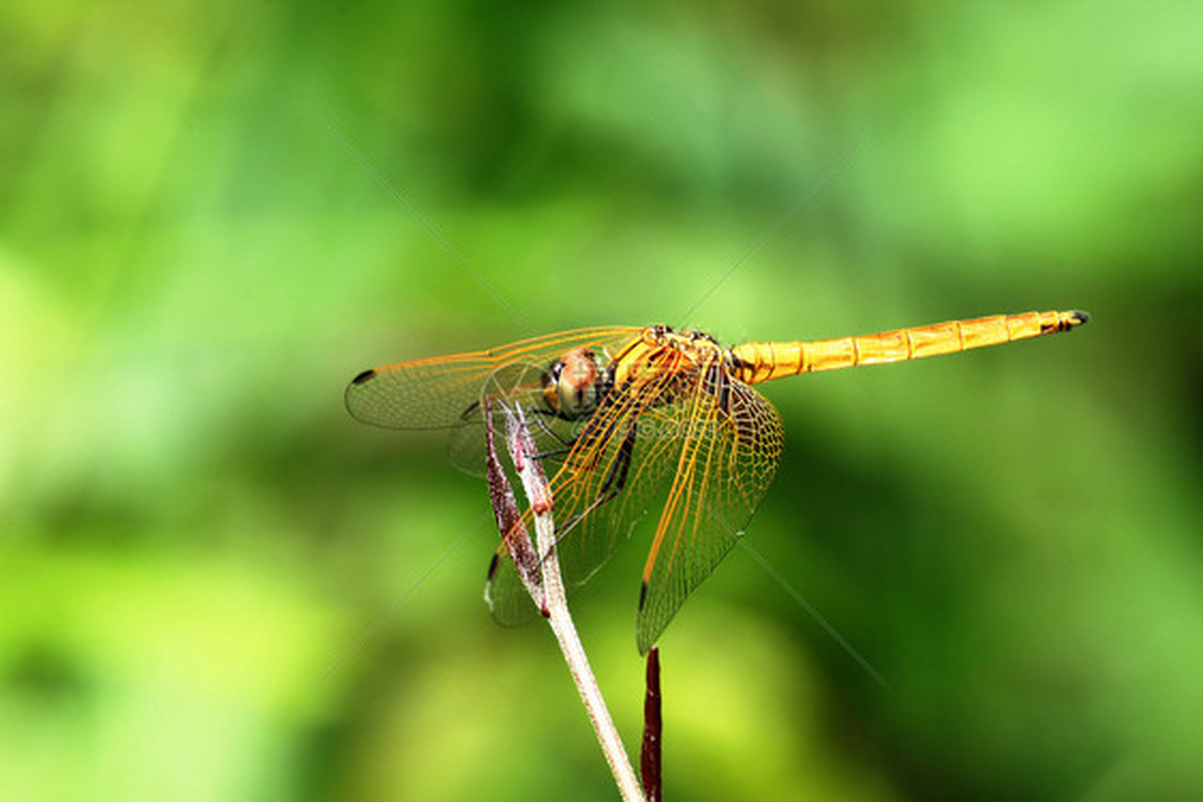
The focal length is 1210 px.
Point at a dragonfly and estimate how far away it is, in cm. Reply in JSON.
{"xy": [641, 433], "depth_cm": 7.8}
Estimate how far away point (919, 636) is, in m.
0.085
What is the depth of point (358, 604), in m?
0.082
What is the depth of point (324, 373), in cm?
8.9
